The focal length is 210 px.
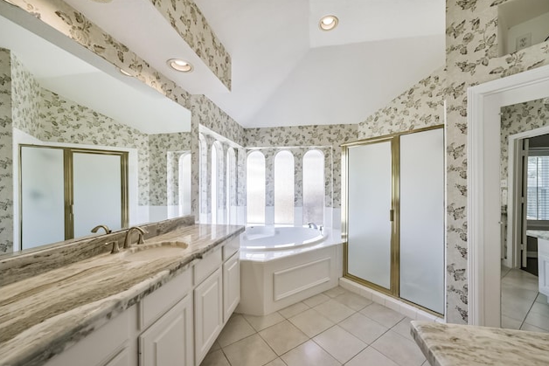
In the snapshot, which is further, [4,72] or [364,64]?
[364,64]

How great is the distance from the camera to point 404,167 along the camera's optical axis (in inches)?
87.5

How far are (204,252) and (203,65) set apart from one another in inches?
54.6

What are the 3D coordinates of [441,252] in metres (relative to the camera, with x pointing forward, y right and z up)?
(1.97, 1.54, -0.65)

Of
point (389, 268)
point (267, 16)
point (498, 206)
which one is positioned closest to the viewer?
point (498, 206)

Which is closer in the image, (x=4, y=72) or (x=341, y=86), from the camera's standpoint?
(x=4, y=72)

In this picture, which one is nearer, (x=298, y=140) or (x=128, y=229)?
(x=128, y=229)

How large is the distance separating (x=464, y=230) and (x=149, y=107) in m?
2.47

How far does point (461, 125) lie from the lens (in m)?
1.48

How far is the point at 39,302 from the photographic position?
26.7 inches

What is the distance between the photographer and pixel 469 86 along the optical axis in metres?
1.45

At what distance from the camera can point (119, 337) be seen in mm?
746

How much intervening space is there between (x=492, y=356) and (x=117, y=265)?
1372 millimetres

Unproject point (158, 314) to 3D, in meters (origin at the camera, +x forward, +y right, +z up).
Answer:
(0.94, -0.51, -0.58)

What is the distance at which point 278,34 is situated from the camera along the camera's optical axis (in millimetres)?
2115

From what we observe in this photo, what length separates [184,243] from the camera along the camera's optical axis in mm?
1450

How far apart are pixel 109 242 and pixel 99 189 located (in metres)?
0.32

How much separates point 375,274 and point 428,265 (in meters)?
0.58

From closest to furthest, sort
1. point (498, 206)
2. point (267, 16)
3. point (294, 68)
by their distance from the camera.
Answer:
1. point (498, 206)
2. point (267, 16)
3. point (294, 68)

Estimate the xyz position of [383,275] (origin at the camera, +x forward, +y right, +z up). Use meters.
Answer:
(2.39, 1.22, -1.04)

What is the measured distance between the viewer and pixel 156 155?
1690 mm

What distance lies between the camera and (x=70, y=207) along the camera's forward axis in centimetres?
111

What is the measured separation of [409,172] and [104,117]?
2.58 m
